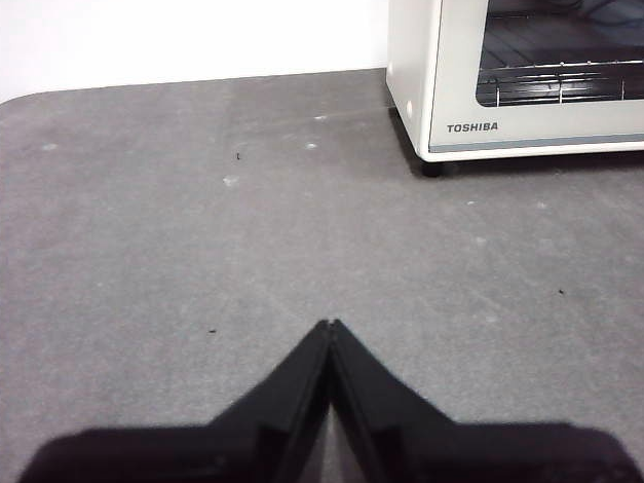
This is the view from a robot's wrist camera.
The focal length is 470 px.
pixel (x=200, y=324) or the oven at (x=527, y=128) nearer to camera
Pixel (x=200, y=324).
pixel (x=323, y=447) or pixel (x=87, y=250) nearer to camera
Pixel (x=323, y=447).
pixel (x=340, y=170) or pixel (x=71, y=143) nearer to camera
Pixel (x=340, y=170).
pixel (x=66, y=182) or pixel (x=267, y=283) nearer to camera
Pixel (x=267, y=283).
